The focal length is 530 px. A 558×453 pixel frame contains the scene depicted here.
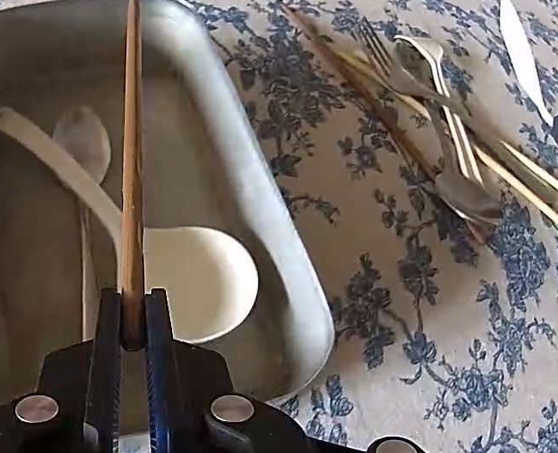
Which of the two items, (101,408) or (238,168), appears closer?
(101,408)

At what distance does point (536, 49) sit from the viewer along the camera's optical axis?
1.418 ft

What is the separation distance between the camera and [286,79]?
32.0 centimetres

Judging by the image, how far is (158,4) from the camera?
25.4 cm

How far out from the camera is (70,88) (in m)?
0.267

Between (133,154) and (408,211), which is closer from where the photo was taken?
(133,154)

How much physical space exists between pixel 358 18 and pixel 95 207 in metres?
0.258

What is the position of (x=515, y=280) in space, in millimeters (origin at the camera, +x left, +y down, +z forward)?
(-141, 33, 289)

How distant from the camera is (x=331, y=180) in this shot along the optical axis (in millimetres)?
288

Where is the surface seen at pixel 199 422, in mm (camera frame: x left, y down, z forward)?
(11, 31, 78)

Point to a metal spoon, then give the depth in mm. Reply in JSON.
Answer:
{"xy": [85, 140], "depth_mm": 240}

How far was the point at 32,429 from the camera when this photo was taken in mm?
68

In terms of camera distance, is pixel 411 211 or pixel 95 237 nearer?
pixel 95 237

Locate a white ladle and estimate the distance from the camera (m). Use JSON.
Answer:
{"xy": [195, 269], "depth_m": 0.212}

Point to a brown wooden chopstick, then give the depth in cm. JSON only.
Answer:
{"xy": [131, 149], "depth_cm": 14.2}

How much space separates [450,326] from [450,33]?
250 millimetres

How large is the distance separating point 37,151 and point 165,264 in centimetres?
8.1

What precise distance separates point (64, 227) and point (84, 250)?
1.7cm

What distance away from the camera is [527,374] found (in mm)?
260

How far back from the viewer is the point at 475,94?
36.5cm

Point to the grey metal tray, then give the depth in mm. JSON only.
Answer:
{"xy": [272, 192], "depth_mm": 207}
